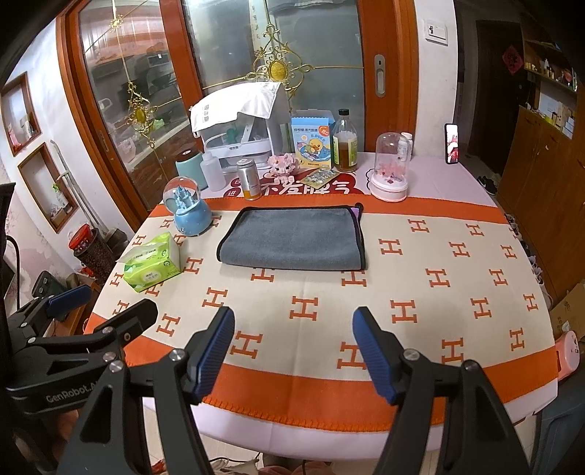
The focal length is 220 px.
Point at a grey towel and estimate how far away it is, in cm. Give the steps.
Pixel: (271, 238)
Edge pixels: (220, 241), (362, 236)
Apparent span = sqrt((362 - 220)^2 + (241 - 236)^2) = 142 px
Real span ≈ 30.3 cm
Distance from the camera = focal length * real span / apparent span = 220 * 30.3 / 142 = 46.9 cm
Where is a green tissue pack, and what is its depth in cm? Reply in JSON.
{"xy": [151, 262], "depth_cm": 41.4}
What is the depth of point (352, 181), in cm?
61.9
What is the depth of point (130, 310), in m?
0.108
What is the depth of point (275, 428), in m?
0.244
